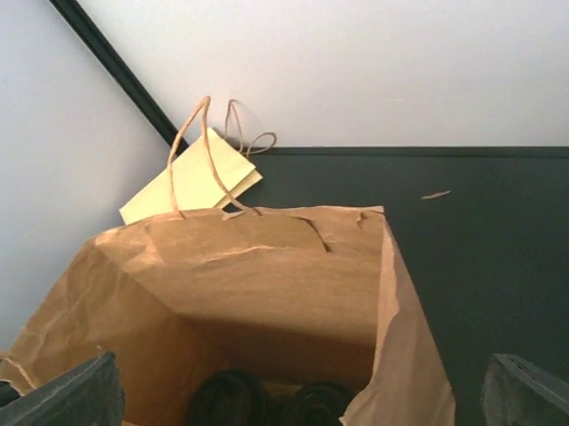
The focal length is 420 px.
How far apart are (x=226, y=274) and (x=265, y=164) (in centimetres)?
50.1

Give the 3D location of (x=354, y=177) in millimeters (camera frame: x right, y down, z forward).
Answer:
(119, -60, 717)

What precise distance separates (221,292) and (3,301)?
0.58m

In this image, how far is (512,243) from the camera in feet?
1.71

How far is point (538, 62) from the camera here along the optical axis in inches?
20.38

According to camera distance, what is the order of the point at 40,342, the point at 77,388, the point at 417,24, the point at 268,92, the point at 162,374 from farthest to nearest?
the point at 268,92
the point at 417,24
the point at 162,374
the point at 40,342
the point at 77,388

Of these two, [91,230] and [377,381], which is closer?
[377,381]

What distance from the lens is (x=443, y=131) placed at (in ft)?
2.19

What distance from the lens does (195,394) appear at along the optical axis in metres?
0.43

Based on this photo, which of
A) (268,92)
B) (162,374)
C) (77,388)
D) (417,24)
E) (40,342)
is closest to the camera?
(77,388)

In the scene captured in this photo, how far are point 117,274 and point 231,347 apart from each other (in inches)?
6.96

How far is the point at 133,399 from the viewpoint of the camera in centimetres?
38.4

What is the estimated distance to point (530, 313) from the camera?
458 mm

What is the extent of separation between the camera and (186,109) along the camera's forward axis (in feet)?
3.04

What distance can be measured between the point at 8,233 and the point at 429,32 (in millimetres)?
766

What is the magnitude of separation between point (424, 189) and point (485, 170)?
88mm

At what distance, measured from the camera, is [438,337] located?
1.591 ft

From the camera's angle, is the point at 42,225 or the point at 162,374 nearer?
the point at 162,374

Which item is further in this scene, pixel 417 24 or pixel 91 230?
pixel 91 230

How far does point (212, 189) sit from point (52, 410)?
2.462 feet

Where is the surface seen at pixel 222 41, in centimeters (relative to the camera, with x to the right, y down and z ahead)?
(-10.3, -28.7, 71.9)

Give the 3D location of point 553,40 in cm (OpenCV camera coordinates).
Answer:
(31.3, -20.1, 49.0)

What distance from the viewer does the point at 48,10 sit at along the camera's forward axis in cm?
78.7
